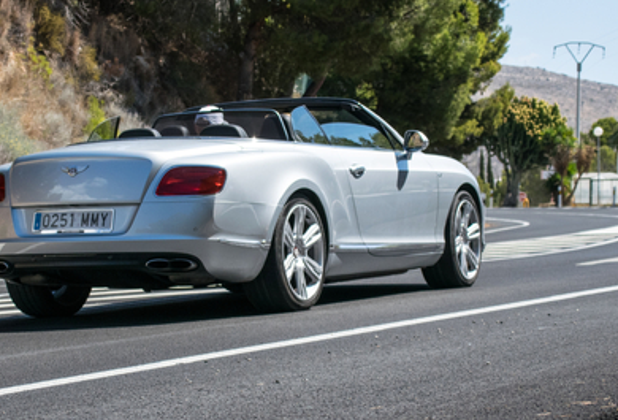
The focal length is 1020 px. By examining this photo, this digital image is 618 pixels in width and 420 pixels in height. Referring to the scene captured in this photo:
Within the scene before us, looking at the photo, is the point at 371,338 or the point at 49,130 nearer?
the point at 371,338

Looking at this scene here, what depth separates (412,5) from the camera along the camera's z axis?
83.1 ft

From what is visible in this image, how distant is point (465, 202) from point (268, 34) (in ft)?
58.2

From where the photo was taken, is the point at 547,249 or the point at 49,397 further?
the point at 547,249

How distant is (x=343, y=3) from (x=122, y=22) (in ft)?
21.7

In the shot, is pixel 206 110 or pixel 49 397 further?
pixel 206 110

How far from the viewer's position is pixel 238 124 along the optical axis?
7.52 meters

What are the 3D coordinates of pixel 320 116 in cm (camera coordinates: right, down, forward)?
(9, -74, 808)

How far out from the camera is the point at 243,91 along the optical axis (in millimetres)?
25688

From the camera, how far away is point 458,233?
355 inches

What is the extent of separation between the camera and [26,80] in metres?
22.1

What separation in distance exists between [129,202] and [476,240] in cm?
415

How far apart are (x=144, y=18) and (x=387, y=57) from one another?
6.65 metres

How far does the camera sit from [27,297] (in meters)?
7.06

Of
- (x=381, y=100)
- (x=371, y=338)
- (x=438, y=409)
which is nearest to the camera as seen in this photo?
(x=438, y=409)

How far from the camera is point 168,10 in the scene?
1052 inches

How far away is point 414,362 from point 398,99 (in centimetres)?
2602

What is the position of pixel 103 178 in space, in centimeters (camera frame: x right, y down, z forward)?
(-127, -19, 626)

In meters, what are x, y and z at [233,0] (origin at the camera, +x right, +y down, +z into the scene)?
(-1.97, -5.49, 26.62)

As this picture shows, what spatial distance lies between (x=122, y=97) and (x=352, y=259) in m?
18.6

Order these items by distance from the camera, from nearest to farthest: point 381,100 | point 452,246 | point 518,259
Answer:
1. point 452,246
2. point 518,259
3. point 381,100

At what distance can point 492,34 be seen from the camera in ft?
116

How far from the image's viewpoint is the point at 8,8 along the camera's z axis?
2355 centimetres
